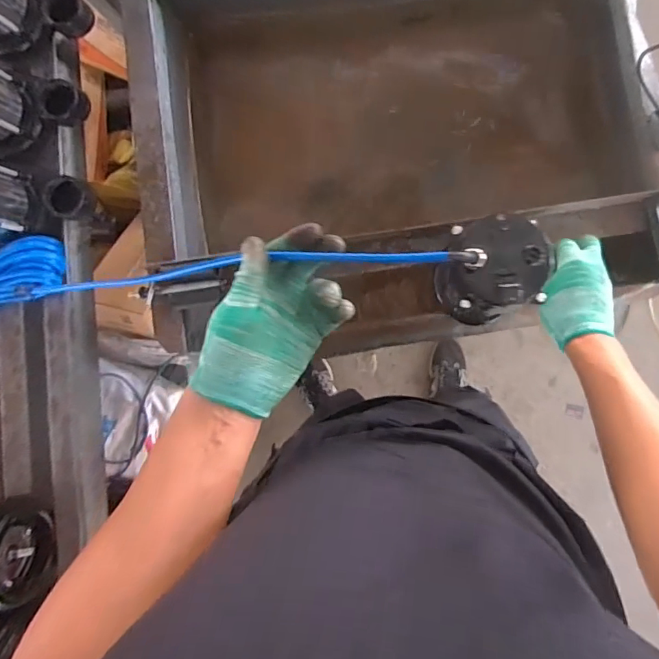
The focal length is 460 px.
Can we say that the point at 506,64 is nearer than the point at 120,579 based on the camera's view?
No

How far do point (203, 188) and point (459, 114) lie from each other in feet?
1.529

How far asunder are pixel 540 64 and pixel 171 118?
0.652 metres

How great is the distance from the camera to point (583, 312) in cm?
44.5

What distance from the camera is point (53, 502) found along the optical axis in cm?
69.6

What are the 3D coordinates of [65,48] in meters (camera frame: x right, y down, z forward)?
(-0.364, -0.406, 0.682)

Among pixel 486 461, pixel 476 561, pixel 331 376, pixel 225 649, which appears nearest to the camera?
pixel 225 649

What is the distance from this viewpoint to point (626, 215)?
0.576 meters

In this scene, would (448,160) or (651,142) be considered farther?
(448,160)

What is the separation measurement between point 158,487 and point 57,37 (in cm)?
64.4

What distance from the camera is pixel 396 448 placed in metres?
0.414

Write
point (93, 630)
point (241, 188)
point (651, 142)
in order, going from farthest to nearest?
point (241, 188) → point (651, 142) → point (93, 630)

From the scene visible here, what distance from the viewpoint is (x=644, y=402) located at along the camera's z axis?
38.7cm

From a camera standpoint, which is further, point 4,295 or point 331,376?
point 331,376

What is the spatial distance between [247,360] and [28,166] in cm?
49.7

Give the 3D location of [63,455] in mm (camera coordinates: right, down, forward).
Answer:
(-331, 153, 696)

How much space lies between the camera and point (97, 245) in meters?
1.349

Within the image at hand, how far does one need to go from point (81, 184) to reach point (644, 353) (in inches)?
55.69

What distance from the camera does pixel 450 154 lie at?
2.515 ft

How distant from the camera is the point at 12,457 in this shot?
71.4 cm

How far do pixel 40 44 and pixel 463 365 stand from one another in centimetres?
114.1

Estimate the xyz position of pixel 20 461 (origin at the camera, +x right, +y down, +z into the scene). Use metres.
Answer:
(-0.388, 0.161, 0.711)

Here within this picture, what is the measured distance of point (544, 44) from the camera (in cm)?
72.1
